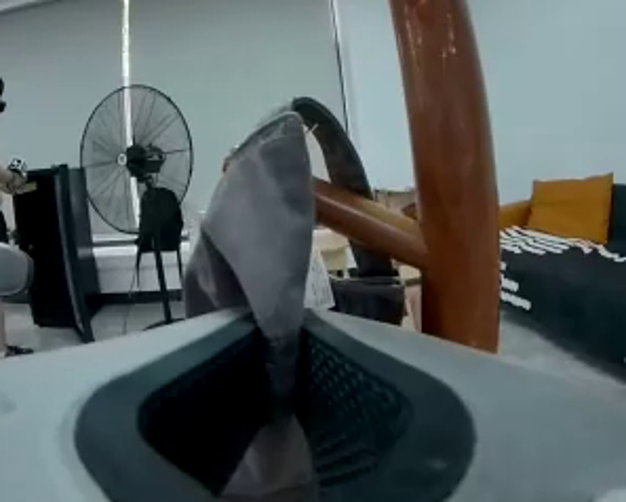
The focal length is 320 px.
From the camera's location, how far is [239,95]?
2.157 m

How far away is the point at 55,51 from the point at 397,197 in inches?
116.49

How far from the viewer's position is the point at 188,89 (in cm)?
207.3

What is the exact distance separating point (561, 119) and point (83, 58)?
11.286ft

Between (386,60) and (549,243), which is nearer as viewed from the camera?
(549,243)

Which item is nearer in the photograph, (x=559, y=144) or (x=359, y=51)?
(x=559, y=144)

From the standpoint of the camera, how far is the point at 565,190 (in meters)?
1.561

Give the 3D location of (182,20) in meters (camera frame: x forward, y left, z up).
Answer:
(1.896, 1.025, 1.735)

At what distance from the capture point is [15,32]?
160.2cm

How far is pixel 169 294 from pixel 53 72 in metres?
2.012

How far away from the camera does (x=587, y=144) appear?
144.0cm

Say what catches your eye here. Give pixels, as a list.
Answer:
- grey fabric (266, 211)

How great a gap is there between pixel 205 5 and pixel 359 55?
1.306 meters

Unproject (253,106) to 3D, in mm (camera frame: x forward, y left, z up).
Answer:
(2200, 448, 1077)

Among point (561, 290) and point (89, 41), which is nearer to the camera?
point (561, 290)

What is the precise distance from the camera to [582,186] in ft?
4.765

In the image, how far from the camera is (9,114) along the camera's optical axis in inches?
71.63

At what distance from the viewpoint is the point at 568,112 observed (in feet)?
4.896
